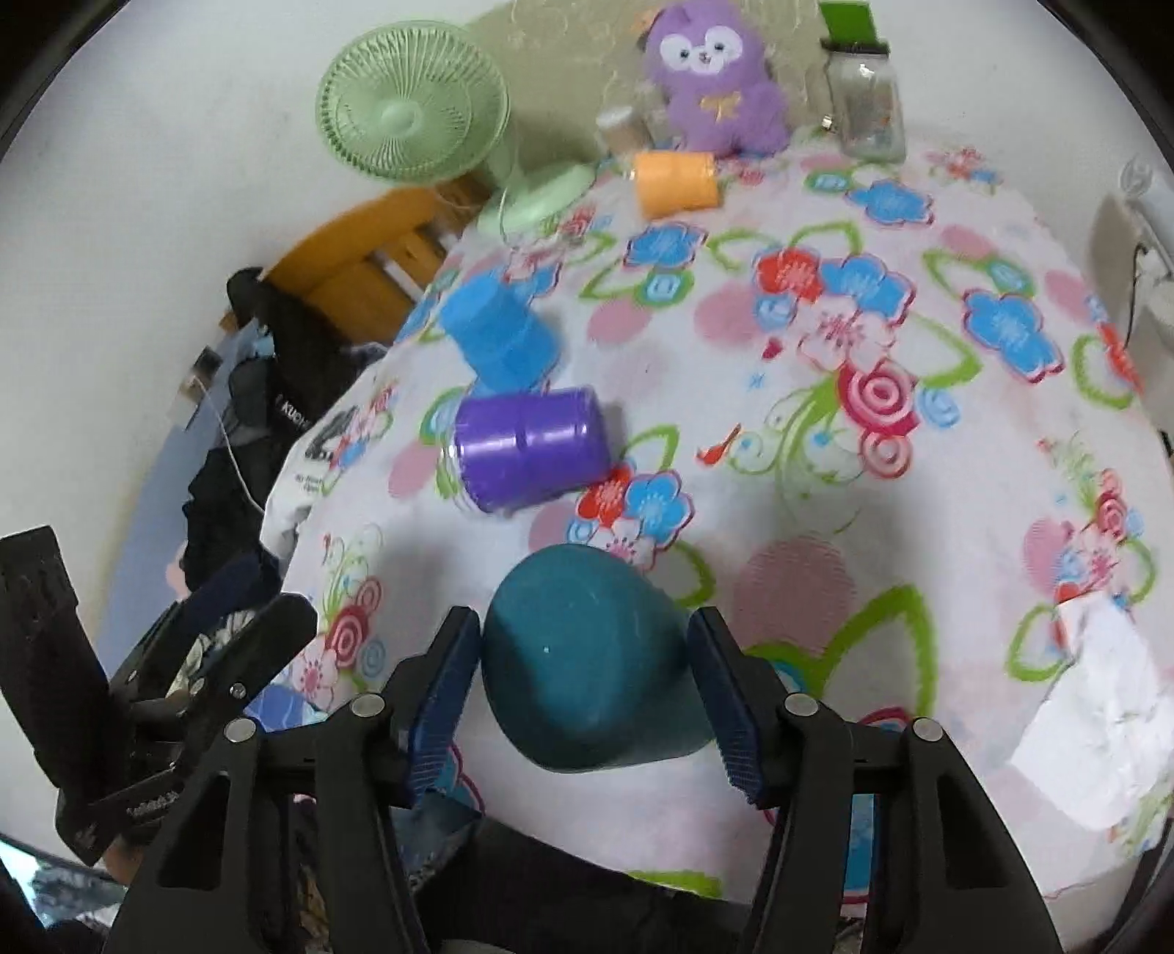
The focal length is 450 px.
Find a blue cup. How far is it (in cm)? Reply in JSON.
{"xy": [585, 667], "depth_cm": 9.8}
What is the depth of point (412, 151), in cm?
34.8
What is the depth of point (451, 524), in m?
0.302
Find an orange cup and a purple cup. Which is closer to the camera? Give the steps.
Orange cup: at (670, 180), depth ≈ 31.9 cm
Purple cup: at (519, 448), depth ≈ 22.8 cm
Compare the depths: 22.8 < 31.9
Answer: purple cup
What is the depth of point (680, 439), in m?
0.253
